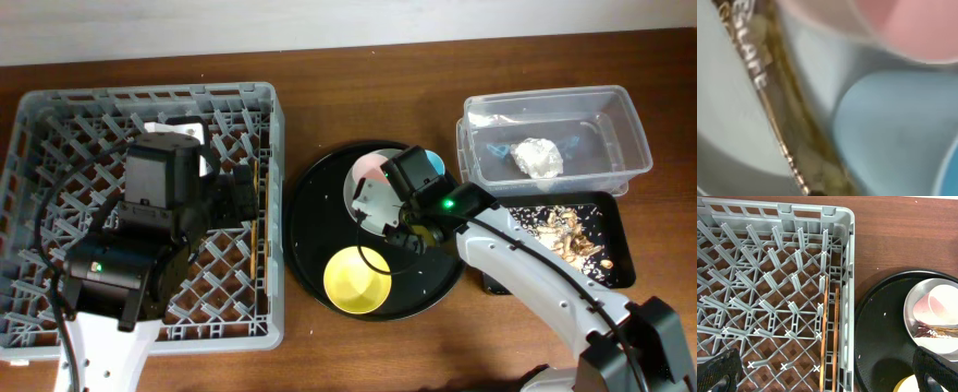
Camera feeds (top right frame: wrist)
In this image, the depth of point x=748, y=68 is roughly 164 millimeters.
A string stretched from point x=916, y=152 to point x=945, y=165 would measure 13 millimeters.
Along the camera's viewing axis, point x=850, y=147 is 194 millimeters out.
From where the picture was taken, point x=916, y=152 is about 150 millimeters away.
From where the picture was taken, point x=788, y=47 is about 203 millimeters away.
A string stretched from point x=850, y=147 to point x=726, y=72 would measure 68 millimeters.
From the lens, point x=726, y=72 is about 189 millimeters away.
